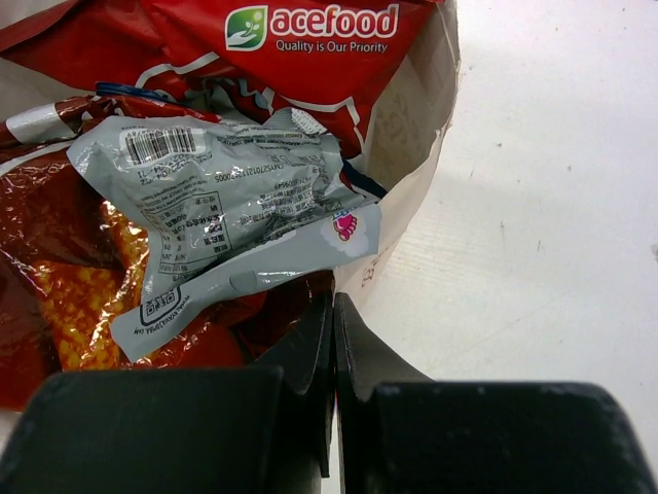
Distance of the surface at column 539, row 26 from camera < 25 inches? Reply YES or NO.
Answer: YES
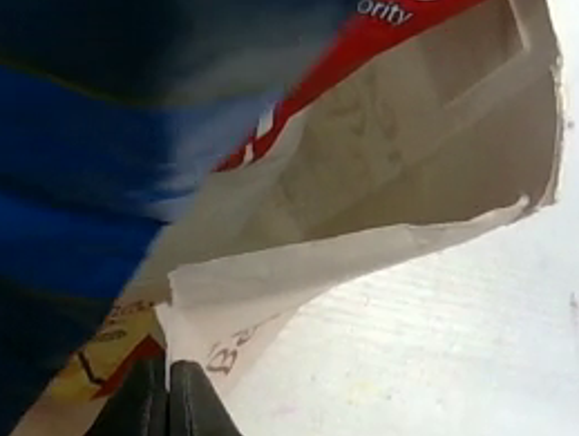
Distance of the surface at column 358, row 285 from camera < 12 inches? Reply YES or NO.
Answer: NO
